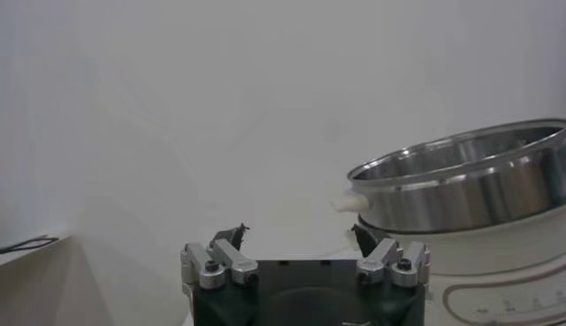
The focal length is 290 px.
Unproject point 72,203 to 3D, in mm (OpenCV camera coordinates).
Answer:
(-446, 82, 604)

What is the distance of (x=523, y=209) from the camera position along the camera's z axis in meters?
0.290

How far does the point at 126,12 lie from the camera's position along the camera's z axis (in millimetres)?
566

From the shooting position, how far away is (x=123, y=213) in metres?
0.611

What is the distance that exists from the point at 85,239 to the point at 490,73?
37.62 inches

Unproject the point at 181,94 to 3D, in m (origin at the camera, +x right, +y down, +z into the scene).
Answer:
(-0.208, -0.141, 0.589)

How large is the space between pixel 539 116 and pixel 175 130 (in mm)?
813

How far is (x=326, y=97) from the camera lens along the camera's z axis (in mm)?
601

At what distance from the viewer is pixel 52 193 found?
23.66 inches

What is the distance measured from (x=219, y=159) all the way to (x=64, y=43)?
14.89 inches

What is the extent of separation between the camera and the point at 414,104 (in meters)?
0.616

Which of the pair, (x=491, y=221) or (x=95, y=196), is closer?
(x=491, y=221)

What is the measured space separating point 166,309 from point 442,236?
0.599 metres

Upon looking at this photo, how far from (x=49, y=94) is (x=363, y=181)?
630mm

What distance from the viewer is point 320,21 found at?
1.906 feet

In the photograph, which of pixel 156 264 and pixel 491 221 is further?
pixel 156 264

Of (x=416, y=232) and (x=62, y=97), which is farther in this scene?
(x=62, y=97)

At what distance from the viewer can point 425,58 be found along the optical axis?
24.54 inches

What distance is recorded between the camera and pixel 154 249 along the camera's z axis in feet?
2.041

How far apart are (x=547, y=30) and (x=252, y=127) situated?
2.305ft

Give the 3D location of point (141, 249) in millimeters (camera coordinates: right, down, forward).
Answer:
(-308, 182, 620)
